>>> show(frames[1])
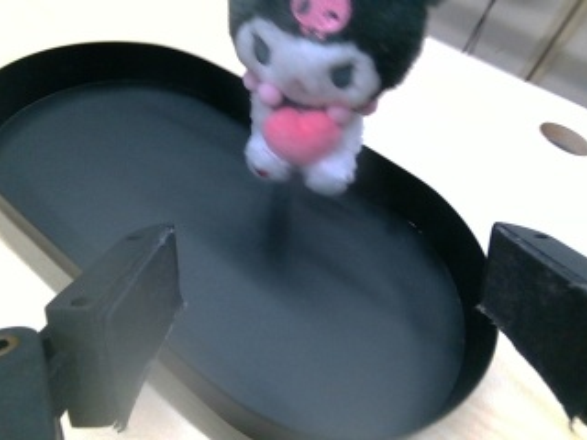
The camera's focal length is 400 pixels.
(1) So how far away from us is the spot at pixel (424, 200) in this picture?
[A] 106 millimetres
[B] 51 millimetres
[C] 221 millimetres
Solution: [C] 221 millimetres
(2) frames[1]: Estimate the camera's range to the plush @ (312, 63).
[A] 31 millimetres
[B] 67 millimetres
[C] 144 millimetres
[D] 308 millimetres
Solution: [C] 144 millimetres
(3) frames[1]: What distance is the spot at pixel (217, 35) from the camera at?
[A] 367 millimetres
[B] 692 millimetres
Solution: [A] 367 millimetres
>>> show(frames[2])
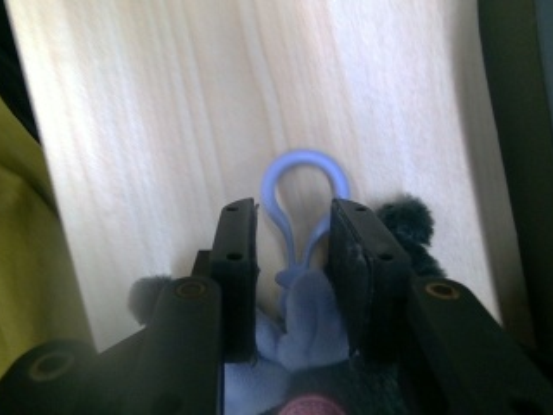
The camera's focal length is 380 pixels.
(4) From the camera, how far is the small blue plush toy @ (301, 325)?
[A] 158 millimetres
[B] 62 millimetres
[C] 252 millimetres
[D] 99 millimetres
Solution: [D] 99 millimetres
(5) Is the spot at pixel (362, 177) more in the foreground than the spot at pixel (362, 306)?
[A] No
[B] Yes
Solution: [A] No
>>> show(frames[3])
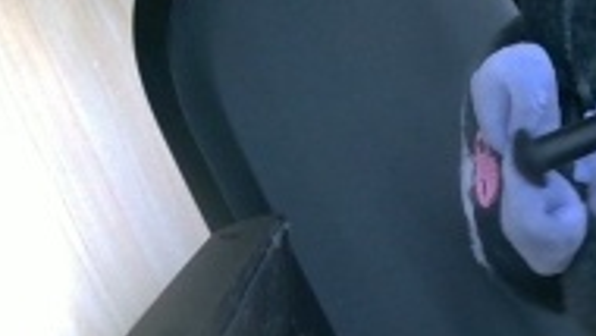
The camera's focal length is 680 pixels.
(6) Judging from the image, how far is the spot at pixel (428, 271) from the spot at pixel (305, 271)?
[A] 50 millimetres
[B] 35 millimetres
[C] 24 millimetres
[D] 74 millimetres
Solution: [A] 50 millimetres
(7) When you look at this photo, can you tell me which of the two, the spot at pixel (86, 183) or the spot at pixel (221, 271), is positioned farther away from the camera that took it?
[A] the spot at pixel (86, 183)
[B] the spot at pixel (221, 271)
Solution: [A] the spot at pixel (86, 183)
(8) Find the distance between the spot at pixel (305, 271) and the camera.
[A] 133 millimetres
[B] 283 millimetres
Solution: [B] 283 millimetres
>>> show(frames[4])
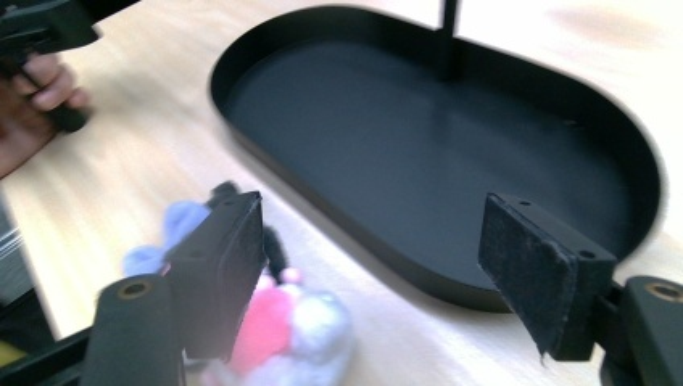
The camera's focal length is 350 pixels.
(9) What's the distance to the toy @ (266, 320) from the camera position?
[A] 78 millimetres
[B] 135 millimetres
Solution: [B] 135 millimetres
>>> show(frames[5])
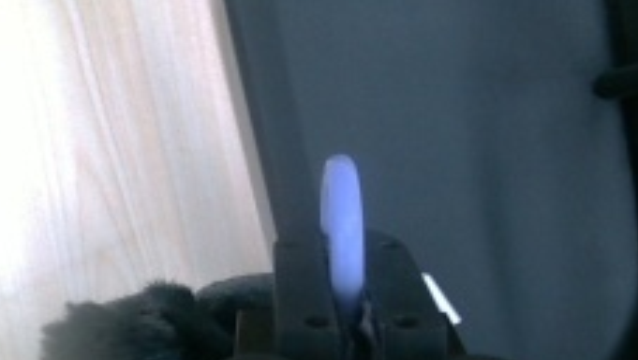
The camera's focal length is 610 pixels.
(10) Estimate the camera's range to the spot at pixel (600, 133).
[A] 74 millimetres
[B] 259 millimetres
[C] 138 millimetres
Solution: [B] 259 millimetres
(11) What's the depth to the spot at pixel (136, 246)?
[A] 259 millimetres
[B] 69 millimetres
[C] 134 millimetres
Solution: [A] 259 millimetres
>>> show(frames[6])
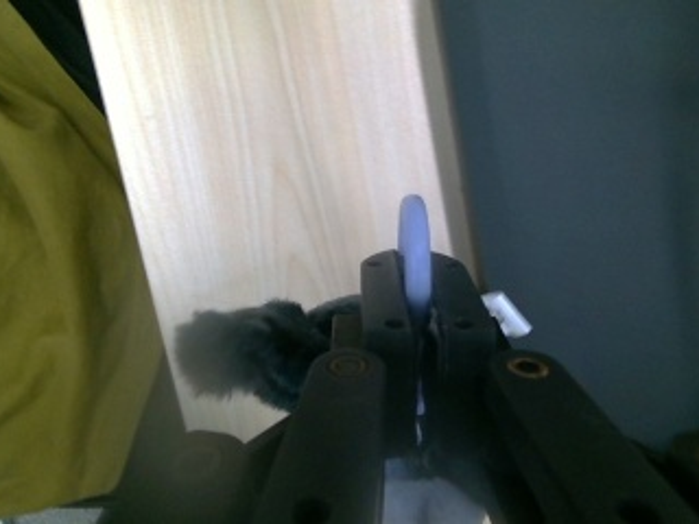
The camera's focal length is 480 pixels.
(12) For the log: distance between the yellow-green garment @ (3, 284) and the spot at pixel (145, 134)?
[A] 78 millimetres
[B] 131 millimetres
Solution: [B] 131 millimetres
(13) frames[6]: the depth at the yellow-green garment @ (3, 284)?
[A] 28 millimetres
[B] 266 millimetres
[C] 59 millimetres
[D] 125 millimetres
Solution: [B] 266 millimetres
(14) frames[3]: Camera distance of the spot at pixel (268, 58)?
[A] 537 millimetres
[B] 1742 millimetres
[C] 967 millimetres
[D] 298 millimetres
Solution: [D] 298 millimetres
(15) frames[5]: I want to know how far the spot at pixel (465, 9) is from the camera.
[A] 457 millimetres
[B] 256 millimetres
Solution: [B] 256 millimetres
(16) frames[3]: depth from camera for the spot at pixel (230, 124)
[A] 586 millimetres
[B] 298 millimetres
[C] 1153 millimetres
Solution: [B] 298 millimetres
